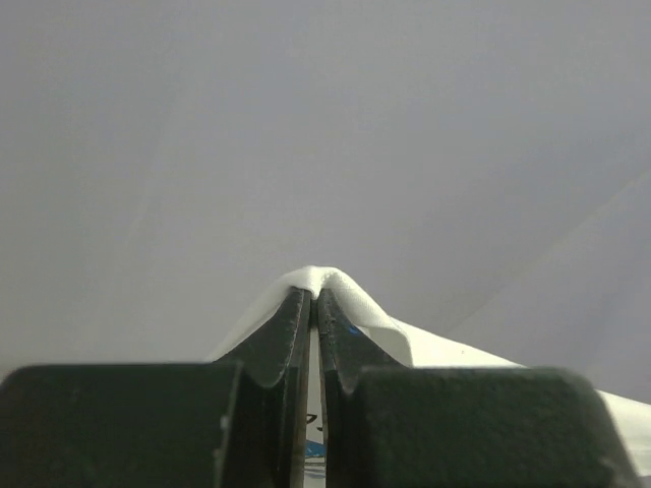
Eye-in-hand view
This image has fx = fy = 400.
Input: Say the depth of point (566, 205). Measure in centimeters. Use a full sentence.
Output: Point (566, 205) has a depth from the camera of 79.8 cm.
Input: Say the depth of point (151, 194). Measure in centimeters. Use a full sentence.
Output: Point (151, 194) has a depth from the camera of 47.9 cm.
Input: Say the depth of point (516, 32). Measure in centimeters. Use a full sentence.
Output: Point (516, 32) has a depth from the camera of 49.0 cm.
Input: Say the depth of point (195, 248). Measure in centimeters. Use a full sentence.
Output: Point (195, 248) has a depth from the camera of 55.9 cm.
